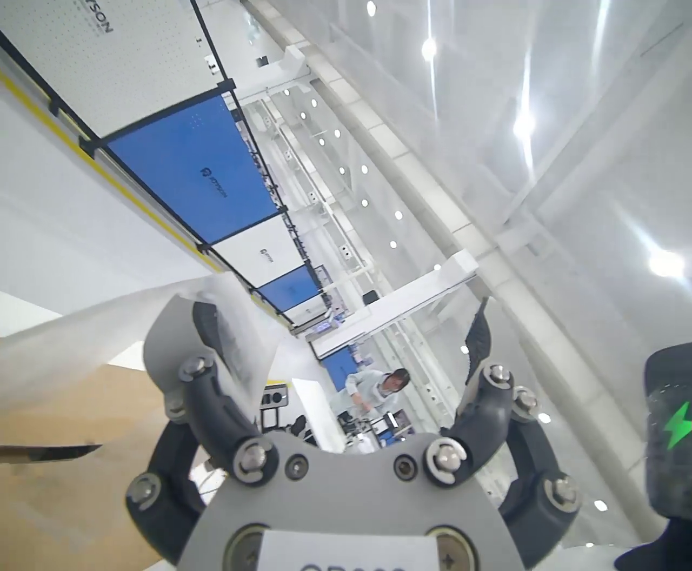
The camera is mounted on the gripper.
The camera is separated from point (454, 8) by 387.0 centimetres.
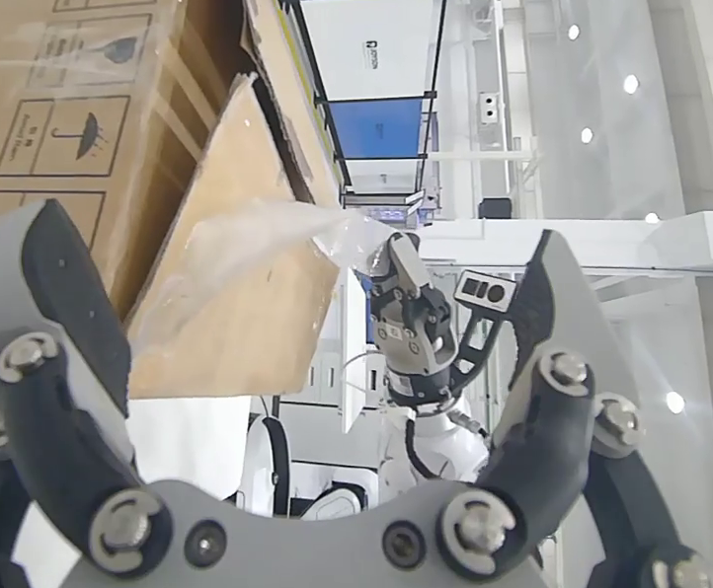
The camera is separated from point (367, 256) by 39.7 centimetres.
